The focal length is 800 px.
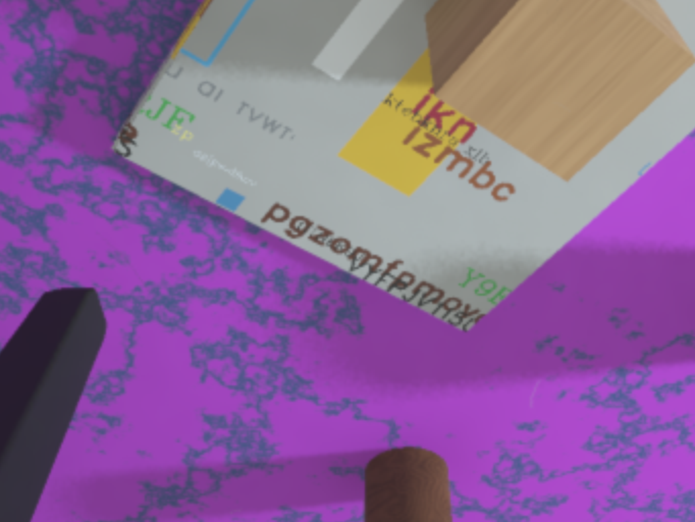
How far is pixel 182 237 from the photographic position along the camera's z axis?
29.6cm

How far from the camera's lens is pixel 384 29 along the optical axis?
22.3cm

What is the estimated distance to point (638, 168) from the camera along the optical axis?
0.254m

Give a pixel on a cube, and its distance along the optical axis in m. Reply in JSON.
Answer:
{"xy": [551, 41], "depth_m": 0.177}

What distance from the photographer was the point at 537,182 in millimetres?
259

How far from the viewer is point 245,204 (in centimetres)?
26.8
